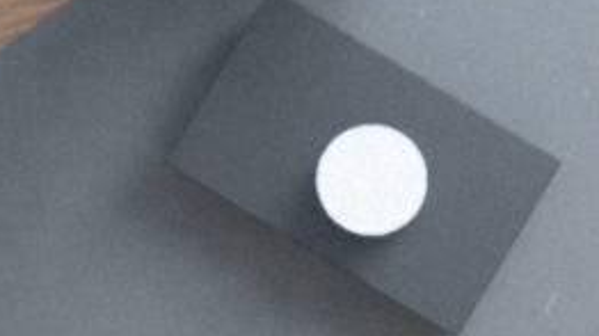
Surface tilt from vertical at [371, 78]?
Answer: 90°
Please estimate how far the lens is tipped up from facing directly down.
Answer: 6°
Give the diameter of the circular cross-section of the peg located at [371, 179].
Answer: 3cm
